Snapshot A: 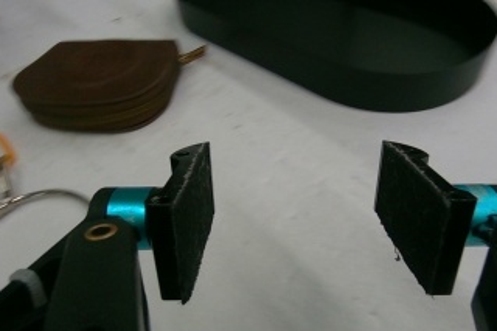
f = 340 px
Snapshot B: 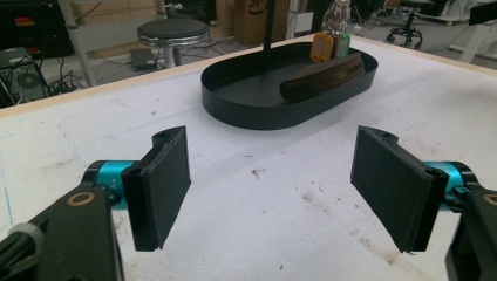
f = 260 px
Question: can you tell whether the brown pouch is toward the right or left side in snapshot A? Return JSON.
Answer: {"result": "left"}

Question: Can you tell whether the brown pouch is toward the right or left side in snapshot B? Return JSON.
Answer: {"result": "right"}

